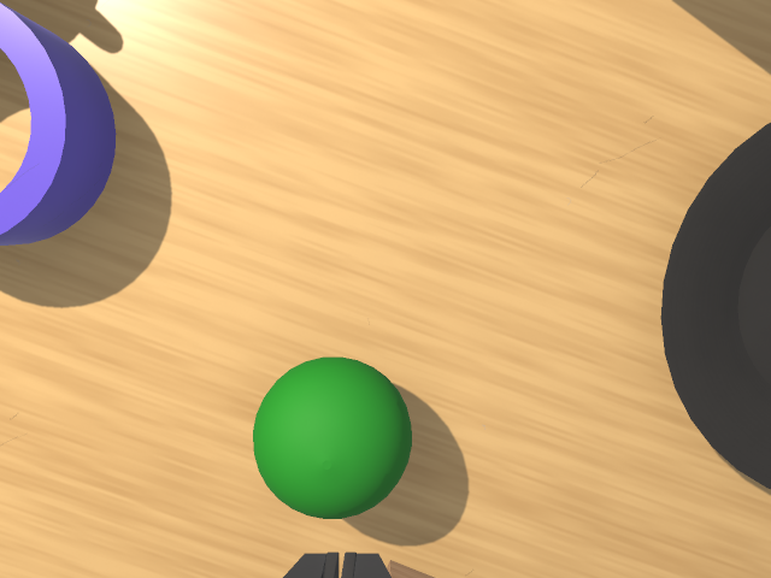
Does the ball lie left or right of the jaws?
1. left 2. right
Answer: 1
Tell me which way, left or right, the TCP should go for the spot at pixel (570, 211).
1. right 2. left
Answer: 1
For alignment with the spot at pixel (195, 128), how should the TCP move sideways and vertically in the tool frame?
1. 8 cm left, 12 cm up 2. 8 cm left, 12 cm down 3. 8 cm right, 12 cm up 4. 8 cm right, 12 cm down
Answer: 1
